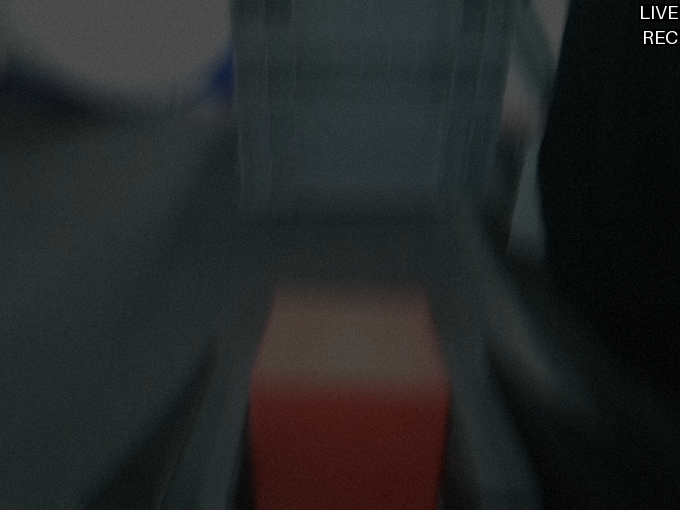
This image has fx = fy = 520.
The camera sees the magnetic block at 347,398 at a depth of 8.9 centimetres.
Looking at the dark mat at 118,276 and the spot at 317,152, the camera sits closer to the dark mat at 118,276.
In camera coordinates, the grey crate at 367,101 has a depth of 77.9 centimetres.
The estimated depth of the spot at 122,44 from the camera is 114.2 centimetres.
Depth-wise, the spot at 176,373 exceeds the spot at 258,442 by 37.3 centimetres.
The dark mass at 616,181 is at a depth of 35.8 centimetres.
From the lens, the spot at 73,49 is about 107.5 centimetres away.
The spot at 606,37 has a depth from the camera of 36.0 centimetres.
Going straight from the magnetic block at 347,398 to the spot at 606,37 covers 36.4 centimetres.
